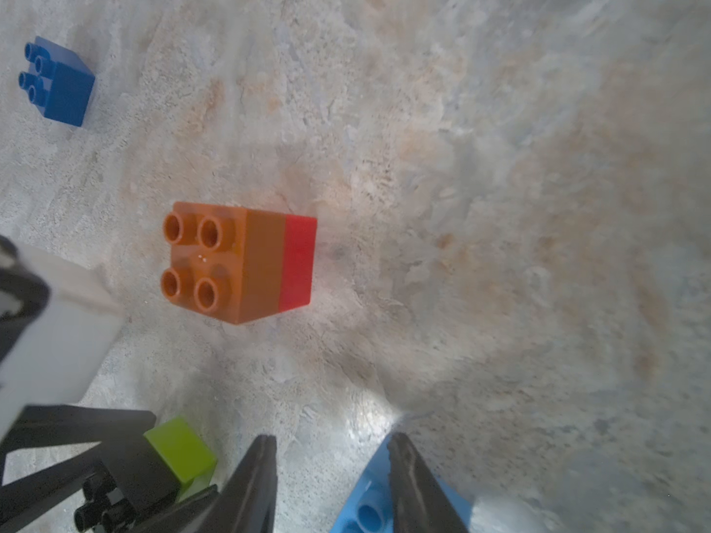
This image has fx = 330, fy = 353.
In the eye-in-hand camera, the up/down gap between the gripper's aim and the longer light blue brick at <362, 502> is 15 mm down.
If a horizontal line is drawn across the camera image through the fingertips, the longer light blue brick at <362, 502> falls below it.
